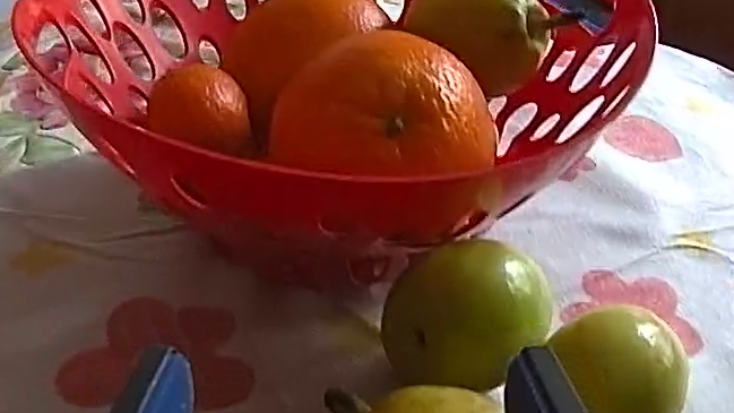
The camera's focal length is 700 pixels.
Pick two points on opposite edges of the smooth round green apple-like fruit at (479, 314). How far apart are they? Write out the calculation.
True size ~ 5.2 cm
Edges: (385, 305), (550, 322)
Size in pixels = sqrt((550 - 385)**2 + (322 - 305)**2) = 166 px
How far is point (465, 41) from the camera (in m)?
0.276
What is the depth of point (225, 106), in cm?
26.2
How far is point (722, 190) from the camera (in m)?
0.319
